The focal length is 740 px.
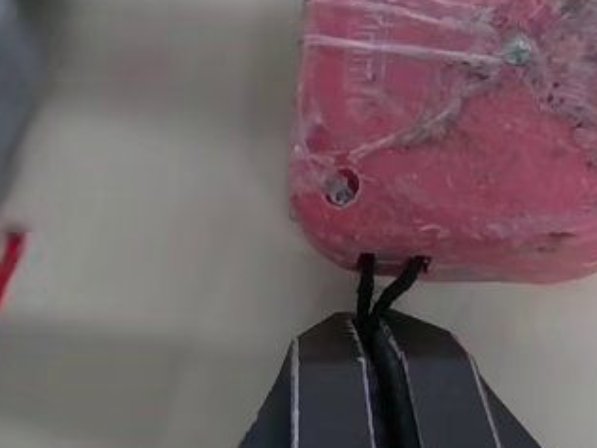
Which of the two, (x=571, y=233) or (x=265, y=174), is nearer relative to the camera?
(x=571, y=233)

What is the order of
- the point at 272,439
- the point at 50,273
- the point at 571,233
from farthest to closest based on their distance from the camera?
the point at 50,273 > the point at 571,233 > the point at 272,439

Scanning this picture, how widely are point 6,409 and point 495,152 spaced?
7.7cm

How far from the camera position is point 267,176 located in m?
0.12

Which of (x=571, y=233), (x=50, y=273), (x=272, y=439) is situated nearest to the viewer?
(x=272, y=439)

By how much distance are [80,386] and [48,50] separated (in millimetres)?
61

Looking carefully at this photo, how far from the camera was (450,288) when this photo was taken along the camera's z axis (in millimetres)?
102

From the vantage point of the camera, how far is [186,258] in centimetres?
11.2

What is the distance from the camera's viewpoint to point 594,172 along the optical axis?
0.310 feet

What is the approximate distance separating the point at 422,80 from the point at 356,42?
1.1cm

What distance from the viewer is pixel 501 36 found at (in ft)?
0.34

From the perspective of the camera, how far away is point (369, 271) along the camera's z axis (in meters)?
0.10

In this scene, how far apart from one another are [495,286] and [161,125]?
0.06 m

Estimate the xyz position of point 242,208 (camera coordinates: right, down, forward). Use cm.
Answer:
(-0.8, -0.2, 11.4)

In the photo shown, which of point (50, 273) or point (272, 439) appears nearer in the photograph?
point (272, 439)

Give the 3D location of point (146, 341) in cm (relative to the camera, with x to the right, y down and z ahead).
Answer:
(-2.2, 1.7, 10.7)

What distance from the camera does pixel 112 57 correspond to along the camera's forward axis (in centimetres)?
13.0

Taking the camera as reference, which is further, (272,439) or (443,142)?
(443,142)

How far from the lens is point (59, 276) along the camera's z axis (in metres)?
0.11

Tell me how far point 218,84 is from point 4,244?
1.69 inches

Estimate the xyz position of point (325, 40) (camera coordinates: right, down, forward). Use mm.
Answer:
(4, -25, 103)

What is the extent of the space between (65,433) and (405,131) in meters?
0.06

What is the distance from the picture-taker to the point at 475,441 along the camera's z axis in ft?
0.22
